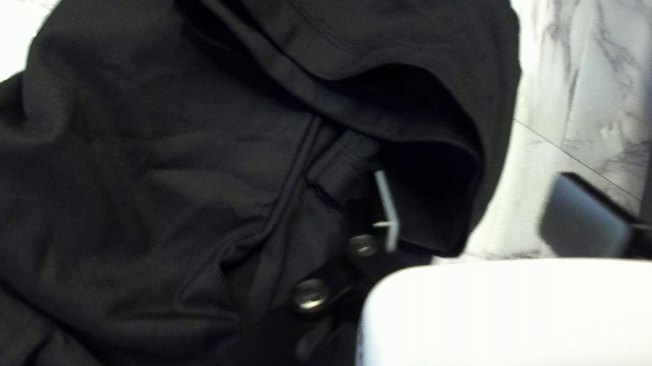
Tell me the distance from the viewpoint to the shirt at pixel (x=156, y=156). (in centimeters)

14.8 centimeters.

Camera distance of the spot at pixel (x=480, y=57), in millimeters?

188 millimeters.

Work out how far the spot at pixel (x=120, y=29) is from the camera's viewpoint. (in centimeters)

13.2 centimeters.

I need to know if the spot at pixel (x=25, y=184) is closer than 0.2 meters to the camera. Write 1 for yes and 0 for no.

1

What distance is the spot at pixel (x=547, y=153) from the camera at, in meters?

0.301 meters.

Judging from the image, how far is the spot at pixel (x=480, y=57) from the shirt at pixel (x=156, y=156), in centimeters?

16.7 centimeters.

